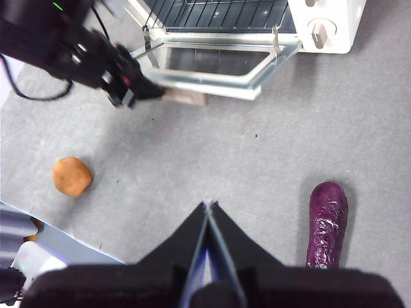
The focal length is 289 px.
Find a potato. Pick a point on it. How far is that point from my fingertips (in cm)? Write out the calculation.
Where the fingertips would meet: pixel (210, 209), depth ≈ 13.4 cm
Potato: pixel (73, 176), depth ≈ 53.7 cm
Forward = object depth - fingertip depth = 53.7 - 13.4 = 40.3 cm
Right of the fingertips ≈ -25.4 cm
Down from the fingertips ≈ 1.8 cm
Total distance = √(forward² + right² + down²) = √(40.3² + (-25.4)² + 1.8²) = 47.7 cm
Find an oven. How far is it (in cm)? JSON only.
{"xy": [321, 22], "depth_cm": 36.6}
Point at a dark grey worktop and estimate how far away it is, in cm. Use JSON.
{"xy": [212, 154], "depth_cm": 48.3}
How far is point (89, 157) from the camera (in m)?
0.606
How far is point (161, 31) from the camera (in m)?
0.546
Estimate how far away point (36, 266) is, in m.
0.563
